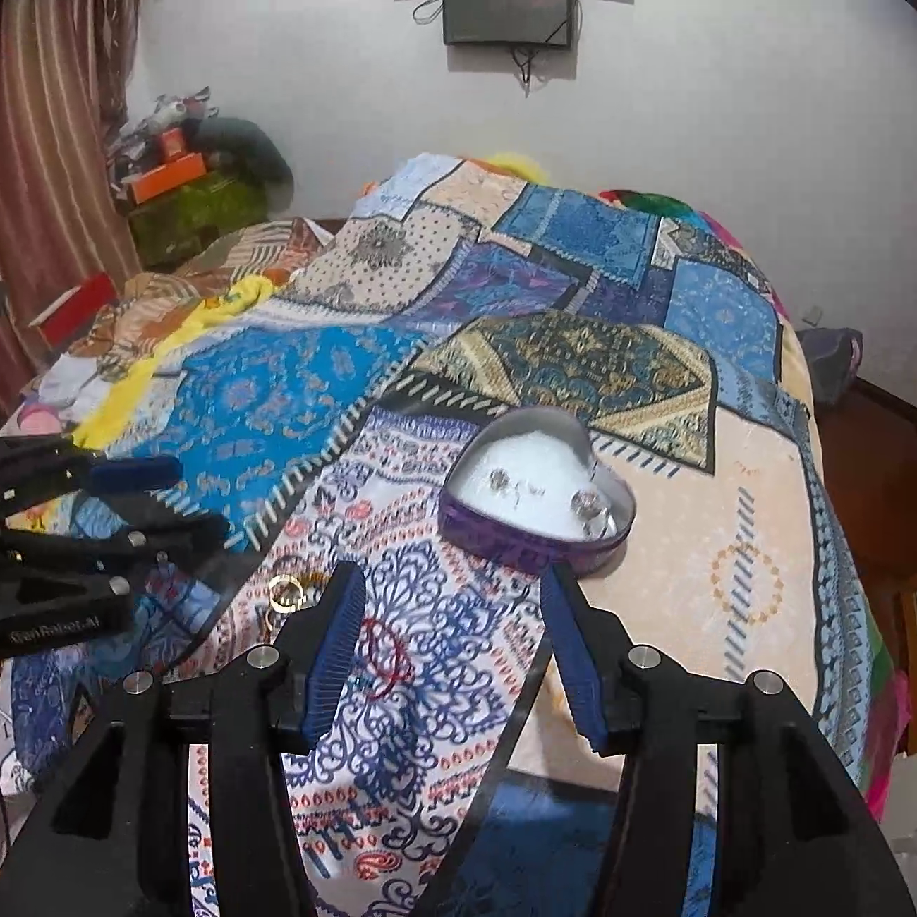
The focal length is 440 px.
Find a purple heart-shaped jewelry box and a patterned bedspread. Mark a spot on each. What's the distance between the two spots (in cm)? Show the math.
Purple heart-shaped jewelry box: at (522, 549), depth ≈ 20.8 cm
Patterned bedspread: at (470, 291), depth ≈ 54.8 cm
Gap in the image plane ≈ 27.3 cm
Depth gap = 54.8 - 20.8 = 34.0 cm
Distance = sqrt(gap in the image plane^2 + depth gap^2) = sqrt(27.3^2 + 34.0^2) = 43.6 cm
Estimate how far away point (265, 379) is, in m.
0.36
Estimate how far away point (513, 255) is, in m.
0.59
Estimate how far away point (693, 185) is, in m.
1.04
